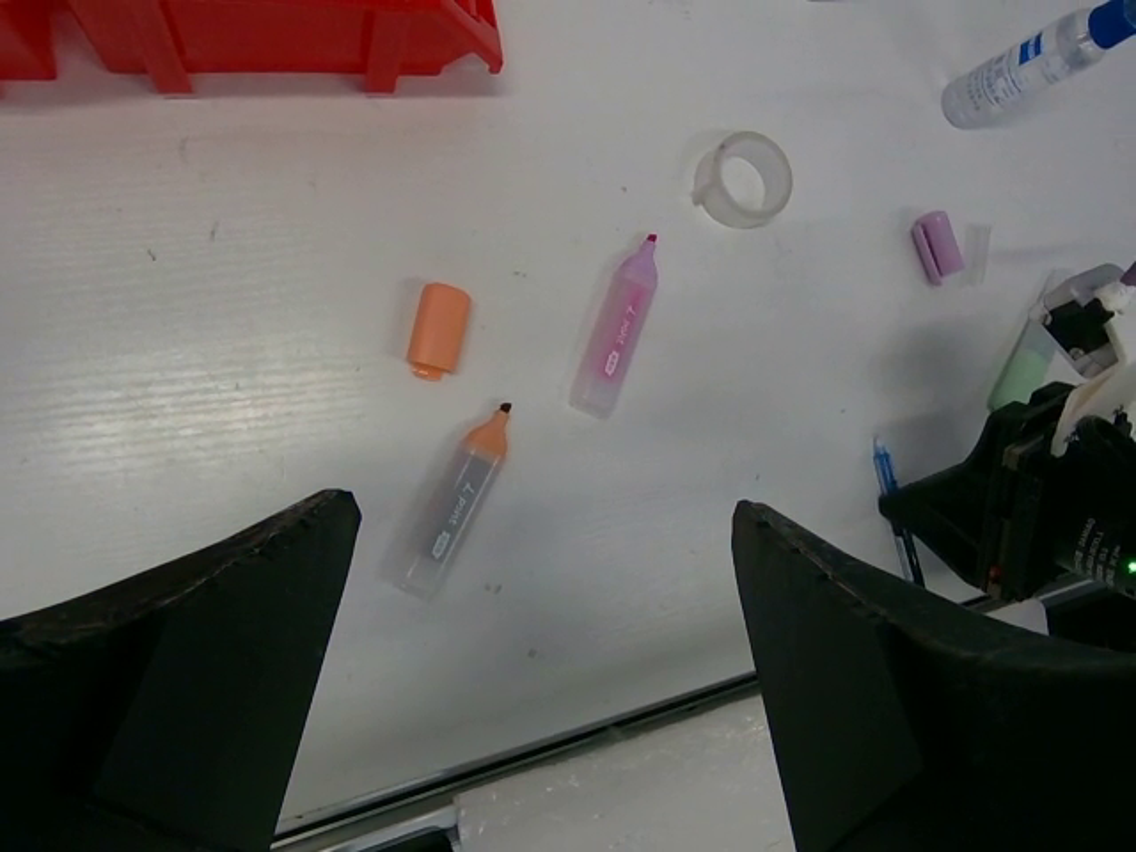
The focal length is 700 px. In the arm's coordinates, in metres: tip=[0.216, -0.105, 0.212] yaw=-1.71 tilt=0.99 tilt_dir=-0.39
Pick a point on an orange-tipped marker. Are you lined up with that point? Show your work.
Orange-tipped marker: at (464, 489)
Where the gripper would land if it went straight down: (415, 490)
Error right in the picture ~ 0.022 m
Error up in the picture ~ 0.000 m
Picture right, in the arm's axes = (cos(yaw), sin(yaw)) = (cos(-1.71), sin(-1.71)) = (-0.139, -0.990)
Picture up, in the arm's axes = (-sin(yaw), cos(yaw)) = (0.990, -0.139)
Move = error right * picture right + error up * picture up = 0.022 * (-0.139, -0.990) + 0.000 * (0.990, -0.139) = (-0.003, -0.022) m
Goal = tip + move = (0.216, -0.105) + (-0.003, -0.022) = (0.213, -0.127) m
Length of the move = sqrt((-0.003)**2 + (-0.022)**2) = 0.022 m
Lined up (within 0.02 m)? 0.022 >= 0.02, so no
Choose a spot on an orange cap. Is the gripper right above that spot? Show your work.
Orange cap: at (444, 306)
Where the gripper would land if it went straight down: (415, 490)
Error right in the picture ~ 0.010 m
Error up in the picture ~ 0.086 m
Picture right, in the arm's axes = (cos(yaw), sin(yaw)) = (cos(-1.71), sin(-1.71)) = (-0.139, -0.990)
Picture up, in the arm's axes = (-sin(yaw), cos(yaw)) = (0.990, -0.139)
Move = error right * picture right + error up * picture up = 0.010 * (-0.139, -0.990) + 0.086 * (0.990, -0.139) = (0.084, -0.022) m
Goal = tip + move = (0.216, -0.105) + (0.084, -0.022) = (0.300, -0.127) m
Length of the move = sqrt(0.084**2 + (-0.022)**2) = 0.087 m
Lined up (within 0.02 m)? 0.087 >= 0.02, so no
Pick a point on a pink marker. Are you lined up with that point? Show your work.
Pink marker: at (622, 320)
Where the gripper would land if it went straight down: (415, 490)
Error right in the picture ~ 0.103 m
Error up in the picture ~ 0.088 m
Picture right, in the arm's axes = (cos(yaw), sin(yaw)) = (cos(-1.71), sin(-1.71)) = (-0.139, -0.990)
Picture up, in the arm's axes = (-sin(yaw), cos(yaw)) = (0.990, -0.139)
Move = error right * picture right + error up * picture up = 0.103 * (-0.139, -0.990) + 0.088 * (0.990, -0.139) = (0.073, -0.114) m
Goal = tip + move = (0.216, -0.105) + (0.073, -0.114) = (0.289, -0.219) m
Length of the move = sqrt(0.073**2 + (-0.114)**2) = 0.135 m
Lined up (within 0.02 m)? 0.135 >= 0.02, so no
